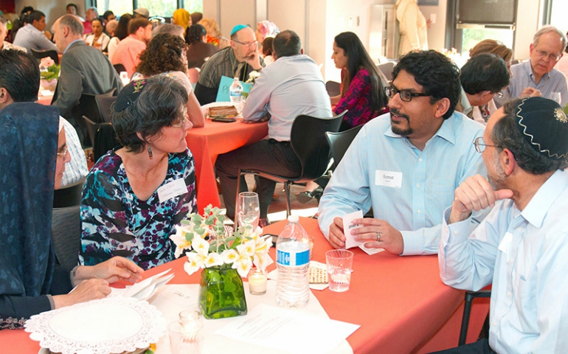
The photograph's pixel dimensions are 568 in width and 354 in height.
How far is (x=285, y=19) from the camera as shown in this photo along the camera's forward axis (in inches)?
384

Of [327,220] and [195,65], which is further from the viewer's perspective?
[195,65]

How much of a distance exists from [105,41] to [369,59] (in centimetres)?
706

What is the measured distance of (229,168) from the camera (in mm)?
4484

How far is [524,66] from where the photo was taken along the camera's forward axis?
492 cm

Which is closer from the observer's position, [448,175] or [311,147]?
[448,175]

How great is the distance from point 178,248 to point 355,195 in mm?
1130

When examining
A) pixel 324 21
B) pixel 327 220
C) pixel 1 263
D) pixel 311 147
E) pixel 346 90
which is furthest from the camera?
pixel 324 21

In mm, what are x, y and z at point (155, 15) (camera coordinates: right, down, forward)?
(-3179, -3980, 13844)

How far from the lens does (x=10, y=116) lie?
59.0 inches

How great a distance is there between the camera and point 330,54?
9.39m

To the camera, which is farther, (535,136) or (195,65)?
(195,65)

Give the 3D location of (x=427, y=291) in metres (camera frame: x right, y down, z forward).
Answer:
(0.43, 0.34, 1.69)

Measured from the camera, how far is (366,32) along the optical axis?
10109 mm

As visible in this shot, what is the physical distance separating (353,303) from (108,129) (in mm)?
2529

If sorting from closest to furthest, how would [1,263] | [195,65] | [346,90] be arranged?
[1,263] → [346,90] → [195,65]

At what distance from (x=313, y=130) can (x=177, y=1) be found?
11269 millimetres

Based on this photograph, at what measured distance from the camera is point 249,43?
5.41 m

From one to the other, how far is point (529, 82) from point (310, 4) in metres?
5.27

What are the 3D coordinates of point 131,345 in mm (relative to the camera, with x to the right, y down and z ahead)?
(-335, 371, 1234)

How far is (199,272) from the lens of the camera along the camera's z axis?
175cm

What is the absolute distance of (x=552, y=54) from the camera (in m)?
4.74

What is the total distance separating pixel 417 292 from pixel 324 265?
31 centimetres
